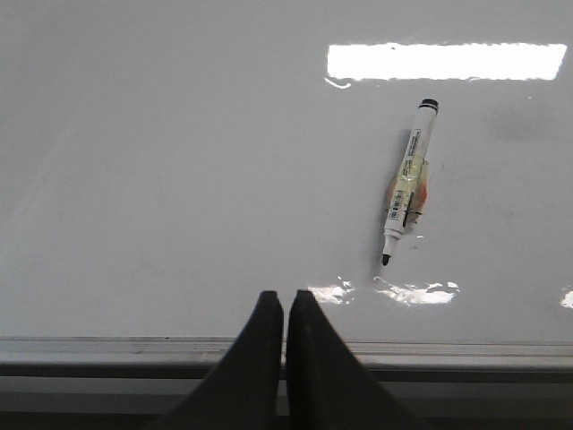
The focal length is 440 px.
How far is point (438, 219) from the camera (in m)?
0.36
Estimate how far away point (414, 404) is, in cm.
34.4
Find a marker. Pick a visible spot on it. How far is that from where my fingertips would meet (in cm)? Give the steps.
Where the fingertips would meet: at (285, 322), depth: about 11.6 cm
Marker: at (408, 175), depth: about 34.0 cm
Ahead = object depth - fingertip depth = 34.0 - 11.6 = 22.4 cm
Right of the fingertips: about 9.4 cm
Down from the fingertips: about -5.0 cm
Total distance = sqrt(ahead^2 + right^2 + down^2) = sqrt(22.4^2 + 9.4^2 + (-5.0)^2) = 24.8 cm
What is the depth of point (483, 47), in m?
0.41
